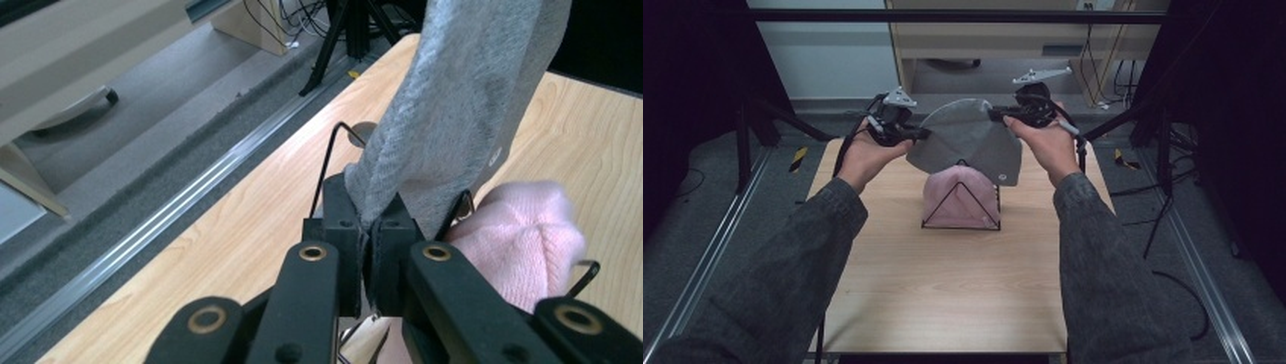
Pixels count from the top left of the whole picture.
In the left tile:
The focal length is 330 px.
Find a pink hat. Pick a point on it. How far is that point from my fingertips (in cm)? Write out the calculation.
Where the fingertips would meet: pixel (349, 203), depth ≈ 11.4 cm
Pink hat: pixel (523, 236), depth ≈ 14.3 cm
Forward = object depth - fingertip depth = 14.3 - 11.4 = 2.9 cm
Right of the fingertips ≈ 7.9 cm
Down from the fingertips ≈ 1.6 cm
Distance = √(forward² + right² + down²) = √(2.9² + 7.9² + 1.6²) = 8.6 cm
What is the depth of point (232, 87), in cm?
151.1
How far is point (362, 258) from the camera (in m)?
0.09
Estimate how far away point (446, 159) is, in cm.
12.5
